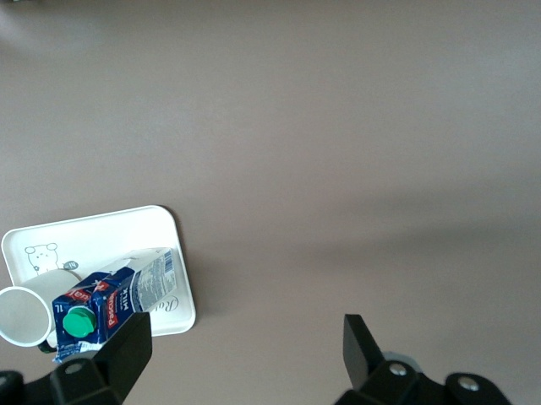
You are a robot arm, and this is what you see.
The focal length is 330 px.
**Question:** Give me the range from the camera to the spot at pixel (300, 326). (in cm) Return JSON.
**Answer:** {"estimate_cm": 53.7}

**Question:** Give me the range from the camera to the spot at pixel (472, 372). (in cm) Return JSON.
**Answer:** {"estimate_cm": 52.3}

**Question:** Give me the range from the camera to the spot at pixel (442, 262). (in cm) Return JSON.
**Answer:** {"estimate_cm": 49.9}

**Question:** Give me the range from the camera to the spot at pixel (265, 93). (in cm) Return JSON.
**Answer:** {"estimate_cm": 48.2}

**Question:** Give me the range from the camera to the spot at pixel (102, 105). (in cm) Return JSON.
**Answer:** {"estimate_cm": 50.6}

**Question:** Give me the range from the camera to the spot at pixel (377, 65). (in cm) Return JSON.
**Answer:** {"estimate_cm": 46.2}

